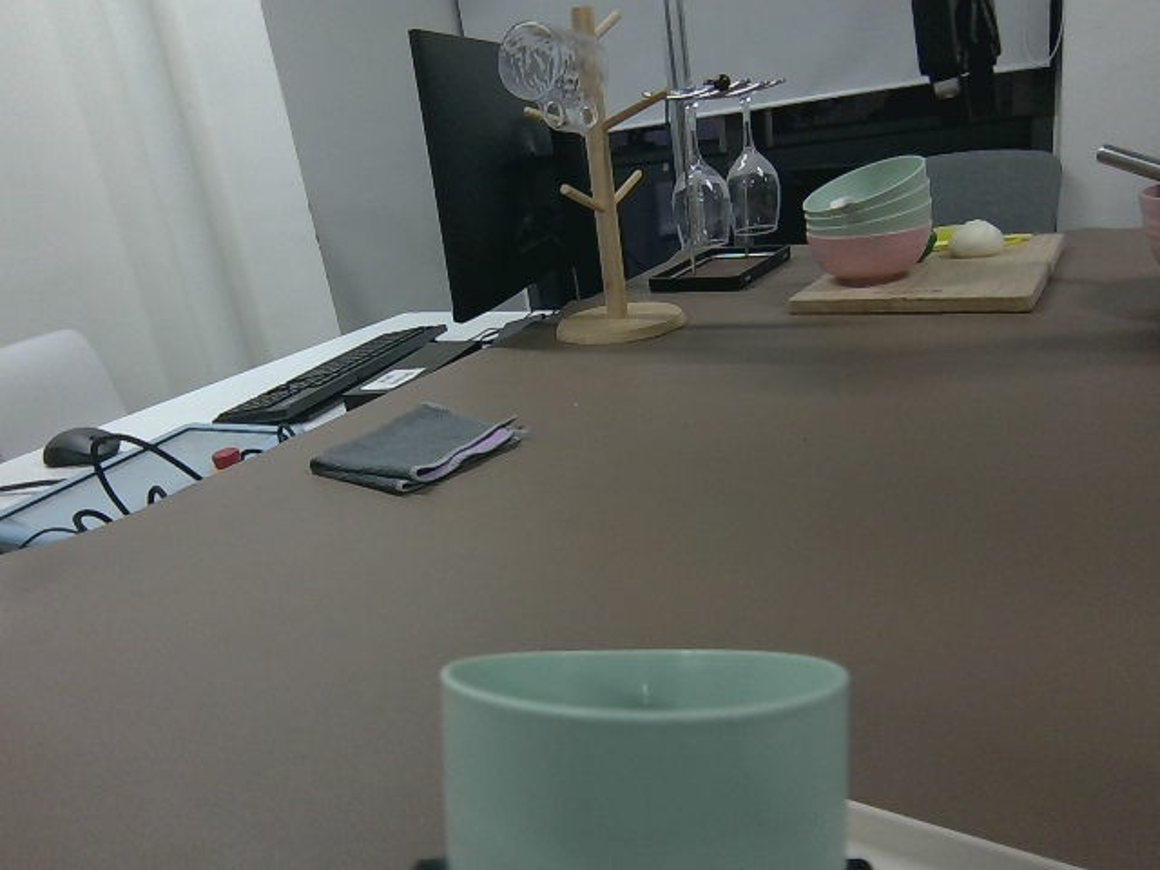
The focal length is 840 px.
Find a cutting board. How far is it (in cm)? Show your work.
Position in the image: (1005, 281)
Opposite edges: (805, 313), (1051, 270)
Apparent span = √((1051 - 805)² + (313 - 270)²) = 250 px
Actual span ≈ 25.3 cm
Depth = focal length × actual span / apparent span = 840 × 25.3 / 250 = 85.0 cm
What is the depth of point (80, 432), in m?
1.147
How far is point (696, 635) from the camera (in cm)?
38.4
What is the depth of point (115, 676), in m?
0.419
